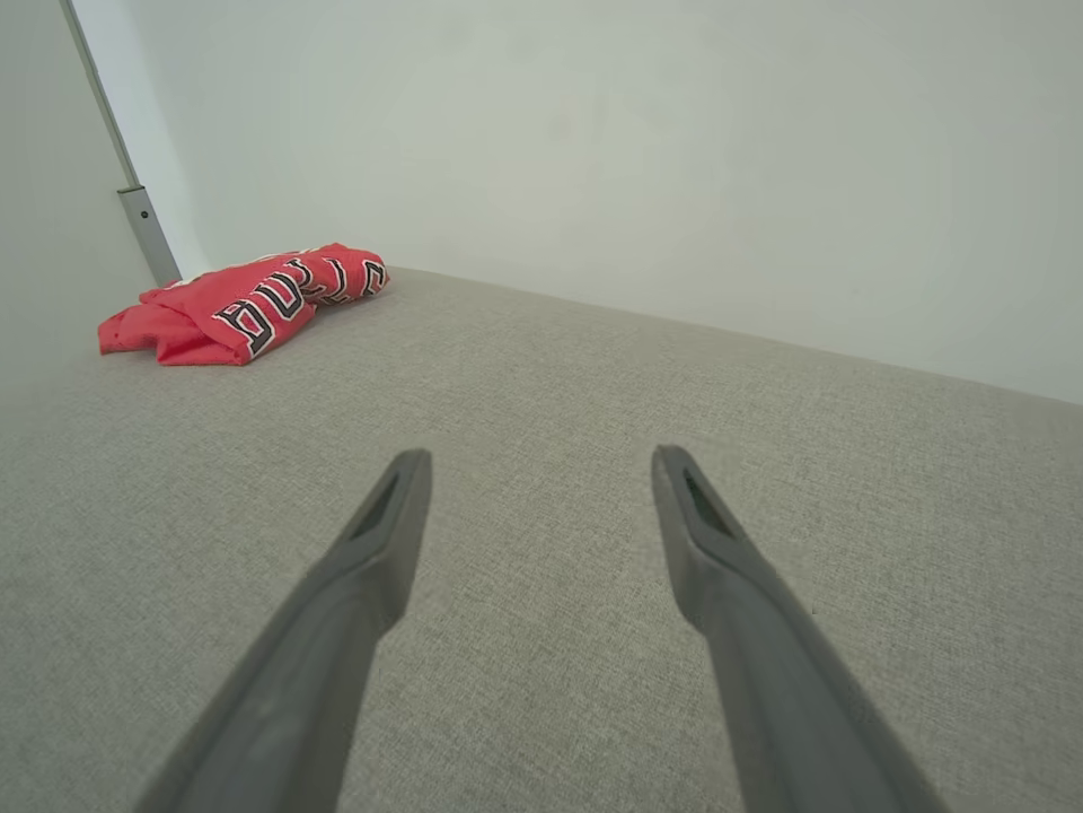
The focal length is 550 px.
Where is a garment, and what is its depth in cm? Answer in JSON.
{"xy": [226, 314], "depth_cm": 38.6}
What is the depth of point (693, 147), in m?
0.509
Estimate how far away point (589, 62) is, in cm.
52.0
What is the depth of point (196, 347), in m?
0.393
